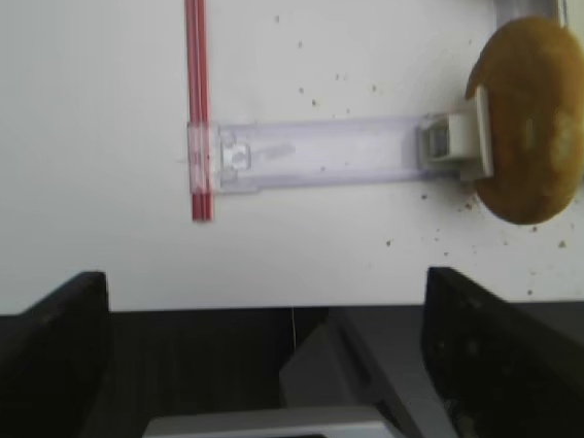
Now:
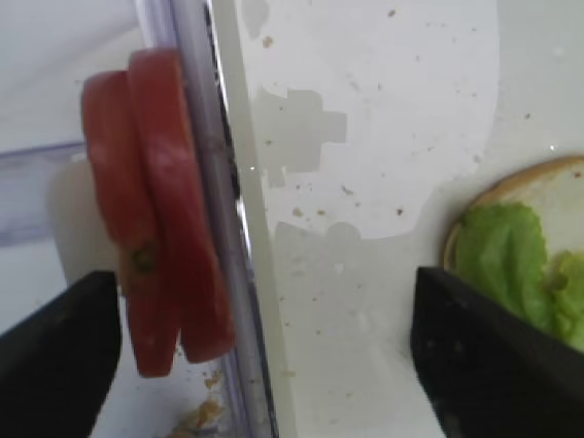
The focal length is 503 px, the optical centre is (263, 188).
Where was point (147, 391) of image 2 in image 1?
[442, 65]
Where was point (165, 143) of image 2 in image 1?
out of view
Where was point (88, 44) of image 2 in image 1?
out of view
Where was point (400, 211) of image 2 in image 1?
out of view
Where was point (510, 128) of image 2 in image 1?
out of view
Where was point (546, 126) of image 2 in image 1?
out of view
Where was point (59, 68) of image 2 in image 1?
out of view
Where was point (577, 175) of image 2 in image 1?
out of view
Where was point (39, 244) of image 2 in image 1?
out of view
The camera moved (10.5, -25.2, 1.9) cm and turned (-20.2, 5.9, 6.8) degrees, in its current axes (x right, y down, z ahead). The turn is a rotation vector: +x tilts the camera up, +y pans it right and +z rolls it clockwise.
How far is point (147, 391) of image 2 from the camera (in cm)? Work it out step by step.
Match in image 1: (442, 65)
Lens distortion: small
Without the rotation = (442, 65) rotated by (20.2, -5.9, -6.8) degrees = (382, -164)
Parallax in y = -164 − 391 = -555 px
Pixels from centre = -164 − 188 = -352 px
Depth = (focal length × move down − pixels from centre × move ahead) ÷ parallax = (503 × (-25.2) − (-352) × 1.9) ÷ (-555) = (-12675.6 − (-668.8)) ÷ (-555) = -12006.8 ÷ (-555) = 21.6 cm
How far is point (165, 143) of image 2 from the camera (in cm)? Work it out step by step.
Match in image 1: out of view, so can't triangulate
Depth by eye ≈ 12.6 cm
